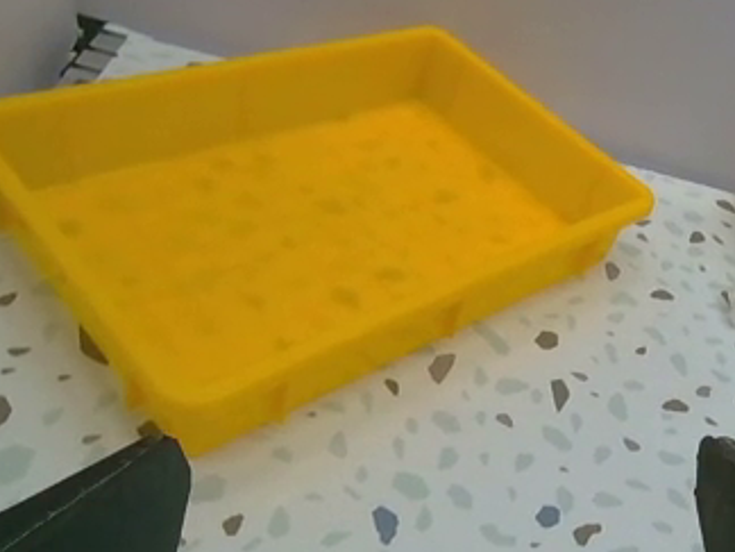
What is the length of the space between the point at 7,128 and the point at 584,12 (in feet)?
1.364

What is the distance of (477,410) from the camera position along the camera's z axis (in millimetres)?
504

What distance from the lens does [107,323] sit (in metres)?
0.424

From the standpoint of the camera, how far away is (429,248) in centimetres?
60.1

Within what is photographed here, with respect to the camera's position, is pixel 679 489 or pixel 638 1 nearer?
pixel 679 489

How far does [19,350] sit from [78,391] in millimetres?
41

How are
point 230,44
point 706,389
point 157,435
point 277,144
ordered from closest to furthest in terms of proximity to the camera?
1. point 157,435
2. point 706,389
3. point 277,144
4. point 230,44

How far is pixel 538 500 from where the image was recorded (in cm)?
46.4

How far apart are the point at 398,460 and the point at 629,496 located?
13.2 centimetres

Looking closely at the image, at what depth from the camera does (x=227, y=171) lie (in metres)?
0.620

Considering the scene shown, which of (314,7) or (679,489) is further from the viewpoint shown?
(314,7)

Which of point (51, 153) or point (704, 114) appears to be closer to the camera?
point (51, 153)

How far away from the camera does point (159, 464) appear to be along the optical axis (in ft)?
0.460

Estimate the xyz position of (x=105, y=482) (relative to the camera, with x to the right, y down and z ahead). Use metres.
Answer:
(-0.035, 0.028, 0.123)

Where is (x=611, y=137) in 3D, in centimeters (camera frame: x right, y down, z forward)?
(20.9, -11.8, 74.1)

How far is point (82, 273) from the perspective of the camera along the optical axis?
444 millimetres

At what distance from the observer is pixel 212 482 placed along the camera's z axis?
440 millimetres

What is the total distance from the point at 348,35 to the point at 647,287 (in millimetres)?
314

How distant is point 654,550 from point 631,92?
40.1 cm

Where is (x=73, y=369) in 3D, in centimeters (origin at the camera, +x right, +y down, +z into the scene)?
(-14.9, 4.8, 47.6)

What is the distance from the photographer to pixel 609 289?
610 millimetres

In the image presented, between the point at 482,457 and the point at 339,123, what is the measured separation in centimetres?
31.4

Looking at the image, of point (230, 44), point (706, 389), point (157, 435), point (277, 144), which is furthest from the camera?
point (230, 44)
